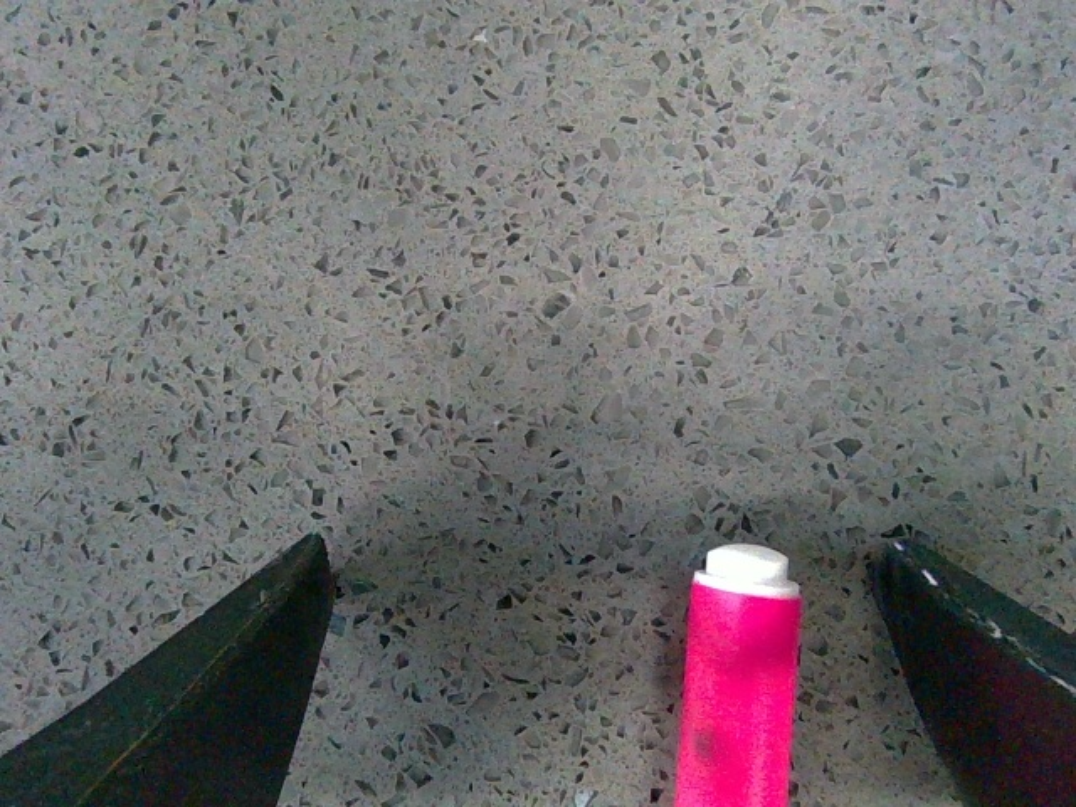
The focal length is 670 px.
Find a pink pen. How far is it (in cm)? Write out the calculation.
Pixel: (733, 760)
Opposite edges: (687, 673), (794, 681)
Size in the image = sqrt((794 - 687)**2 + (681 - 673)**2) = 107 px
Physical size ~ 1.4 cm
Depth = focal length * physical size / size in the image = 670 * 1.4 / 107 = 8.8 cm
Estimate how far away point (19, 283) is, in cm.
11.5
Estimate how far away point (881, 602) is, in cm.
9.5
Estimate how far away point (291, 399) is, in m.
0.110
